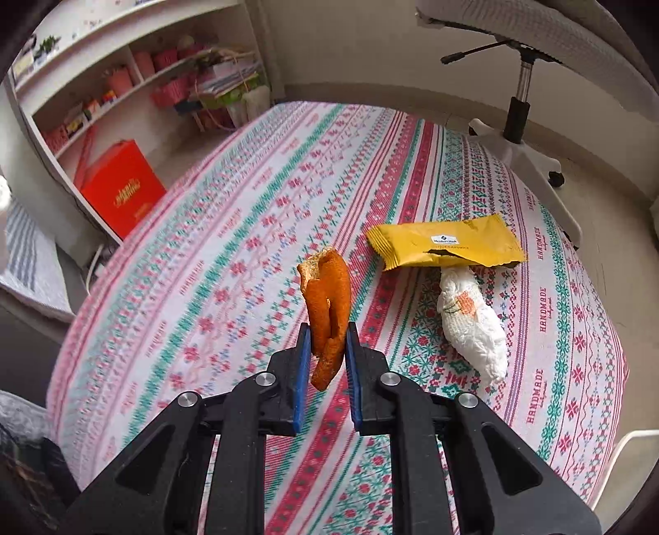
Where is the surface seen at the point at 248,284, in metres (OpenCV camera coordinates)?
(-0.069, 0.013, 0.208)

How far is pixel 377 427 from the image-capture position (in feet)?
0.220

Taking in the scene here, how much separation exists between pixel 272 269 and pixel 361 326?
0.089 metres

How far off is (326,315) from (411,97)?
112.8 centimetres

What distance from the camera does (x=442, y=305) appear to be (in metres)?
0.157

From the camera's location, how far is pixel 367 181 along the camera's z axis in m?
0.252

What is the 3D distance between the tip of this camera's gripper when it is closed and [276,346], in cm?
6.7

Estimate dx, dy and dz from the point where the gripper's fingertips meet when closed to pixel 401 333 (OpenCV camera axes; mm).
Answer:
(50, 9, 42)

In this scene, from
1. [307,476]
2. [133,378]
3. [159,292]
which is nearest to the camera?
[307,476]

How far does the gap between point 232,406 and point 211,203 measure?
0.916ft

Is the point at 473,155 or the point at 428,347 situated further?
the point at 473,155

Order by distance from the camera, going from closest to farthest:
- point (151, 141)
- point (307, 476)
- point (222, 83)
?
point (307, 476) → point (222, 83) → point (151, 141)

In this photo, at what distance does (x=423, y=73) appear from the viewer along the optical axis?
2.479 feet

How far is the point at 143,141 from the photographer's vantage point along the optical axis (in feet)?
2.921

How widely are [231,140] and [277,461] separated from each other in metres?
0.446

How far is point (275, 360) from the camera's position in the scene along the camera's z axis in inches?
3.69

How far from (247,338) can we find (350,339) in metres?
0.109

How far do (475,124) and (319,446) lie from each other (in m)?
0.933

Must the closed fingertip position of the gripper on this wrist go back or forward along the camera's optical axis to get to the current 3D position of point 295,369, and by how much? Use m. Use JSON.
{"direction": "back", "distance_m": 0.043}

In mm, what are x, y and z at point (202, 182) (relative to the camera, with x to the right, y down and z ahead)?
(-182, -125, 317)

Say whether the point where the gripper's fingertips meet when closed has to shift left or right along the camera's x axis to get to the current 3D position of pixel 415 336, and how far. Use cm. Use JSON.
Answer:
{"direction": "right", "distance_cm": 6.0}

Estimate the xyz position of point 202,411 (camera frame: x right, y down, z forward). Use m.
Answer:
(-0.041, 0.045, 0.064)

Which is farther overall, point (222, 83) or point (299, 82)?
point (299, 82)

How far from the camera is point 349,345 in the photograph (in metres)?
0.103

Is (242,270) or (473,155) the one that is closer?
(242,270)

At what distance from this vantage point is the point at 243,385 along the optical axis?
74 millimetres

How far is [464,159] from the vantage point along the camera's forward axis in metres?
0.262
